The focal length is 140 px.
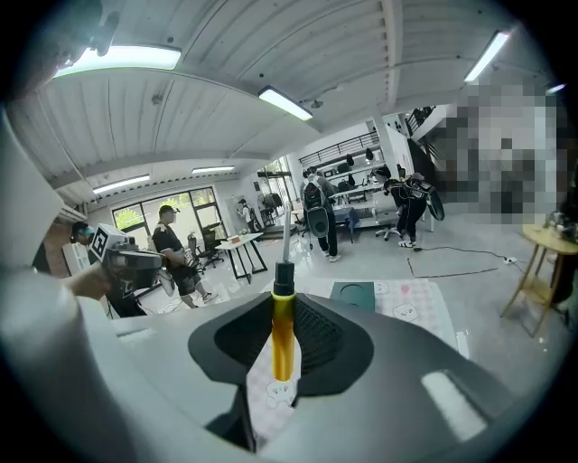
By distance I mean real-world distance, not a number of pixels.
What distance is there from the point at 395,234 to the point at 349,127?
275.9 cm

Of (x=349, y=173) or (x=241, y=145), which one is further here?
(x=241, y=145)

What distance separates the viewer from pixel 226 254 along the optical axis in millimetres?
4565

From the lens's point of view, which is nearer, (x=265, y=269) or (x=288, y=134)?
(x=265, y=269)

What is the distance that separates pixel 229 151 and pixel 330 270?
12.151 ft

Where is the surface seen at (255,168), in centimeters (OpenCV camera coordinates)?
(-111.4, -223.0, 474.9)

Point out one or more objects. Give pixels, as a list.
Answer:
- yellow handle (283, 336)

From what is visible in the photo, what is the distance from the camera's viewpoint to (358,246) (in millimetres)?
2395

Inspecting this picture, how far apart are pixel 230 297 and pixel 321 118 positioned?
4270mm

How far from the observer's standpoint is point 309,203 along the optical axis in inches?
84.56

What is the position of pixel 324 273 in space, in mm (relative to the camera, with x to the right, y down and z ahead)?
(603, 682, 2002)

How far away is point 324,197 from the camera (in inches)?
79.30

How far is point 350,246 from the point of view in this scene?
8.258 feet

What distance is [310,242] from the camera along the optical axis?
3.142 m

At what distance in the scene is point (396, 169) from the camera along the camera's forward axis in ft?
7.850

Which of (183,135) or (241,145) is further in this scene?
(241,145)

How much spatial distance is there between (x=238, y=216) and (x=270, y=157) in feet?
8.281

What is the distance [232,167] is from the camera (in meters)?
3.578
